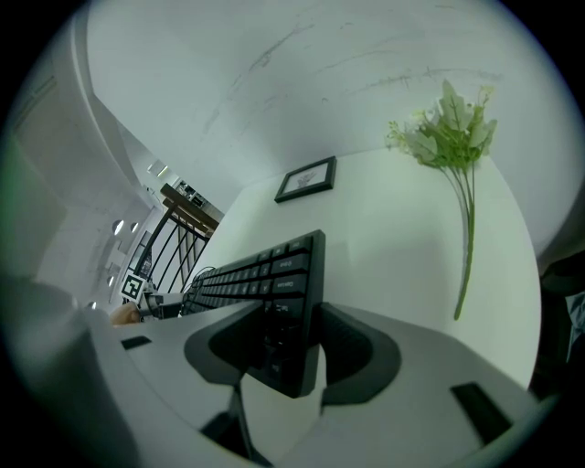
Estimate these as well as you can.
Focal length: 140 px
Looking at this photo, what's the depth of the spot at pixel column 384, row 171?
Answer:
21.8 centimetres
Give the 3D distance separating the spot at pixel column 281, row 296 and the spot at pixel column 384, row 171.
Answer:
26.9 centimetres
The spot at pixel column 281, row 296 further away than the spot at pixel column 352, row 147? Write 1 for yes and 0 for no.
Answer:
0
